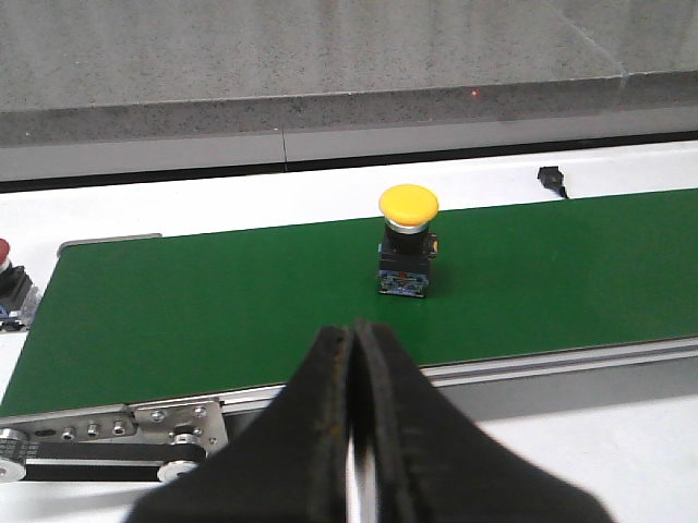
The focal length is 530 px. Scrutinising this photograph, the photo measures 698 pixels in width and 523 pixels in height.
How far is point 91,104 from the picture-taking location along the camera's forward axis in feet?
1.756

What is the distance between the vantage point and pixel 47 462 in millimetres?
302

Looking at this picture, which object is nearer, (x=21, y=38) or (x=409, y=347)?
(x=409, y=347)

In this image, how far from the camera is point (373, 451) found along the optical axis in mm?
89

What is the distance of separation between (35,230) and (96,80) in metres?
0.171

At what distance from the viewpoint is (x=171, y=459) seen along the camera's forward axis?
31.4 cm

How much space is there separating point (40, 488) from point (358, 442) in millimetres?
335

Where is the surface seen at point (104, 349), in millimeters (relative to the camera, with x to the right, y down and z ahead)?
(-158, 72, 346)

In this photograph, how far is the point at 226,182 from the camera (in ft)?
1.972

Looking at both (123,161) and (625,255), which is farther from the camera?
(123,161)

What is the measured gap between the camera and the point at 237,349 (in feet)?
1.130

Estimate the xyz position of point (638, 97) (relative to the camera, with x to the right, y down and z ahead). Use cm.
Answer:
(32.0, -15.5, 59.8)

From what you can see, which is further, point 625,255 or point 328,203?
point 328,203

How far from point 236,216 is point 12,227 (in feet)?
0.733

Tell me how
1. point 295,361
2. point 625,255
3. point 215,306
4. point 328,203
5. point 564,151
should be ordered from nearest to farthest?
point 295,361
point 215,306
point 625,255
point 328,203
point 564,151

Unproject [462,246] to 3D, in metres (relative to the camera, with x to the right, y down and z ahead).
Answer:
(0.088, 0.007, 0.414)

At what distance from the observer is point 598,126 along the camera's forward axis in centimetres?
63.1

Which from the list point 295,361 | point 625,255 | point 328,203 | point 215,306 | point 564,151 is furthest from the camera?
point 564,151

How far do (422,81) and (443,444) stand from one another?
1.773 feet

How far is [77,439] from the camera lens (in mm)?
314

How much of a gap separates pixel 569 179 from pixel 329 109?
0.276 m

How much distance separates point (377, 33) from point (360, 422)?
2.119ft

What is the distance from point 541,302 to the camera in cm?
37.0
